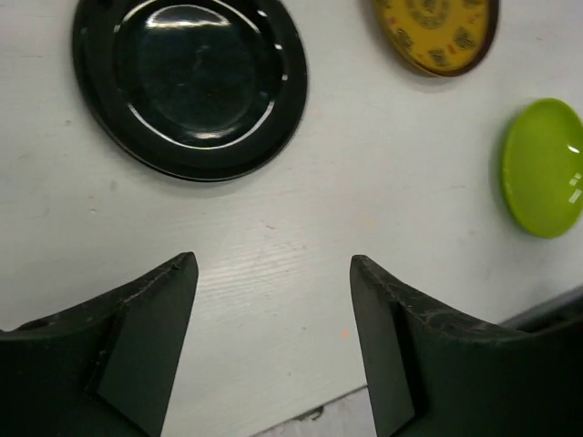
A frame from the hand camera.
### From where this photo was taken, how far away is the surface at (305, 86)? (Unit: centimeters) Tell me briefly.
Roughly 26.1 centimeters from the viewpoint.

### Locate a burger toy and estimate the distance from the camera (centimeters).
The camera can't see the burger toy from here.

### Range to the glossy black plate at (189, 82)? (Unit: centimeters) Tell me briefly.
Close to 23.8 centimeters.

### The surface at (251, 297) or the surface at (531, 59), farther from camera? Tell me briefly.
The surface at (531, 59) is more distant.

